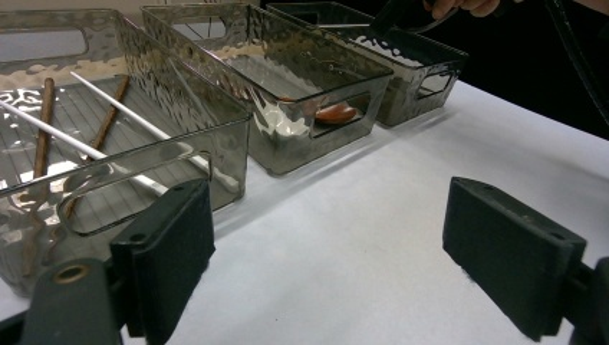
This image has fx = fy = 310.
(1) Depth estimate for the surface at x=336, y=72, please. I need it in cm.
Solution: 38.0
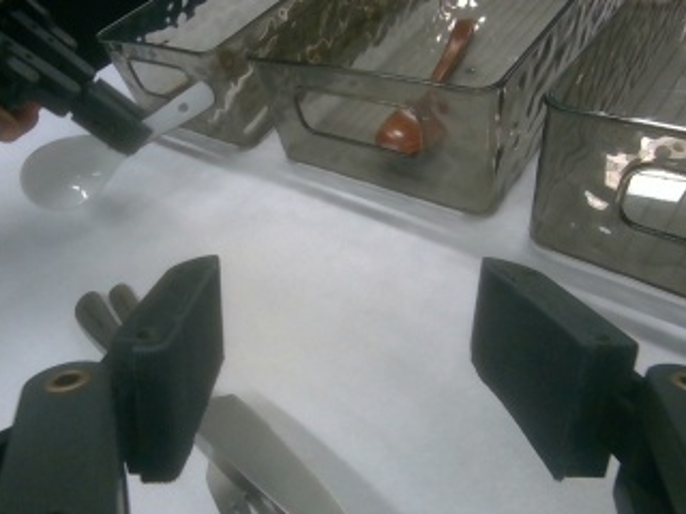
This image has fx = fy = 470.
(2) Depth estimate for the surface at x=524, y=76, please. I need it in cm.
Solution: 21.1
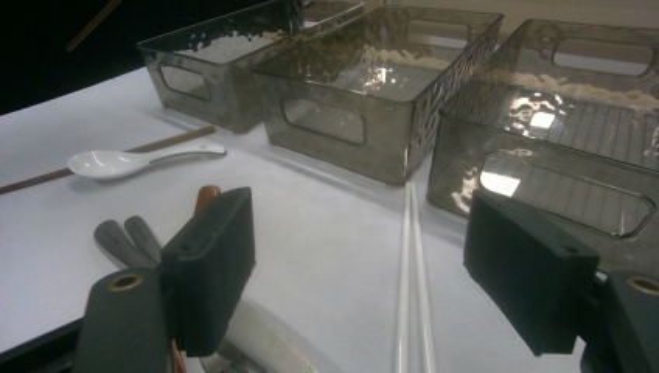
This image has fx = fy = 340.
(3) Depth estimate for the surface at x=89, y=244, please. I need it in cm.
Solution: 25.0
